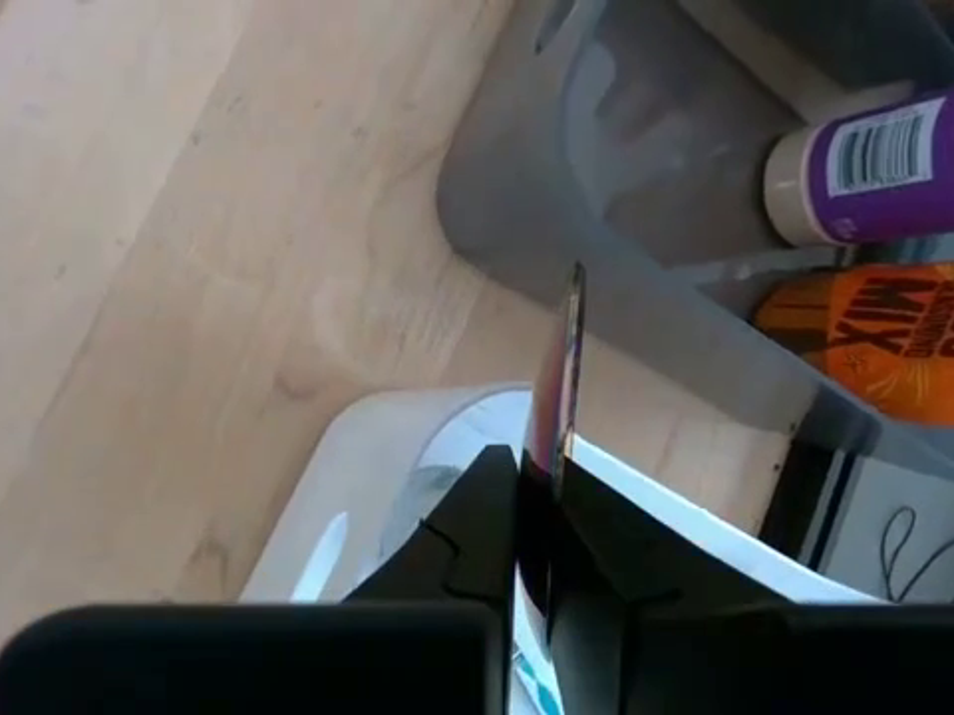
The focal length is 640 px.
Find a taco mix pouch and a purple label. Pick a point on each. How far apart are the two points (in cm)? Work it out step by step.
Taco mix pouch: pixel (951, 340), depth ≈ 18.7 cm
Purple label: pixel (883, 167), depth ≈ 20.5 cm
Gap in the image plane ≈ 5.7 cm
Depth gap = 20.5 − 18.7 = 1.8 cm
Total distance = √(gap in the image plane² + depth gap²) = √(5.7² + 1.8²) = 6.0 cm
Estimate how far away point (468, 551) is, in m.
0.067
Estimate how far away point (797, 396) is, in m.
0.182
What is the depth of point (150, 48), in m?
0.160
